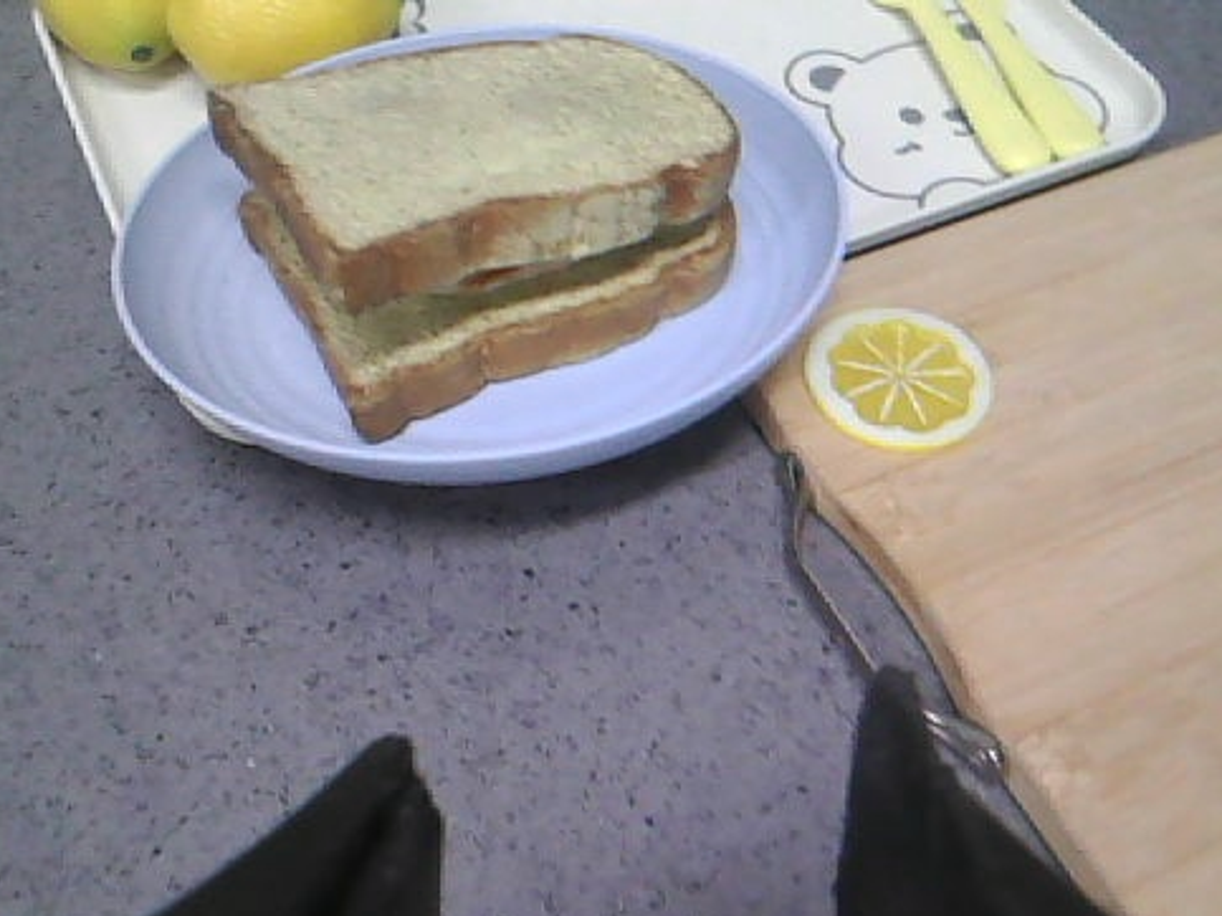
width of the lemon slice?
=> about 6.0 cm
How far from the camera would you say the bread is?
=> about 35.8 cm
How far does the sandwich lie from the point of view of this shot?
=> about 33.6 cm
In this image, which is closer: the round pale blue plate or the white tray?
=> the round pale blue plate
What distance separates the round pale blue plate seen at (208, 304) from the white tray seen at (1129, 87)?
=> about 35.3 cm
